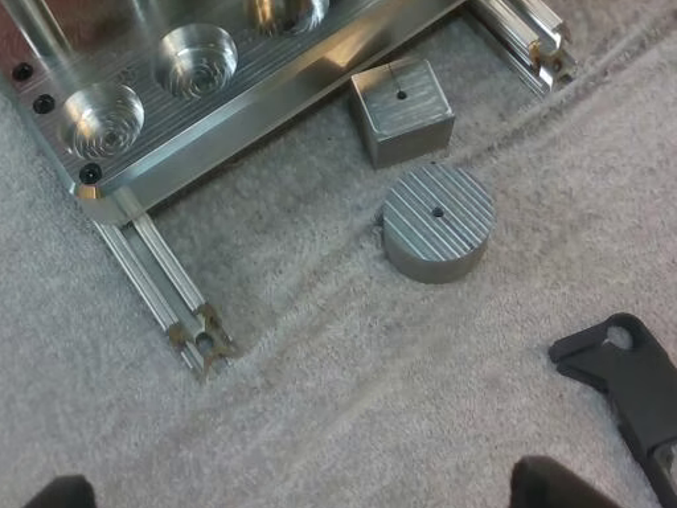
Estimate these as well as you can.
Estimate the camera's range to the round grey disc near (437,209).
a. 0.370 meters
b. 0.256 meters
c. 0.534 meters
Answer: a
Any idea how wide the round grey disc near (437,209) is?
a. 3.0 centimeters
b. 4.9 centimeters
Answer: b
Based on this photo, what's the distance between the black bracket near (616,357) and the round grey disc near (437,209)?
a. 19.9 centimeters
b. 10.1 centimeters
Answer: b
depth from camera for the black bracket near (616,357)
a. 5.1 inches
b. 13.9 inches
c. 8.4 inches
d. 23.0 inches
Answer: b
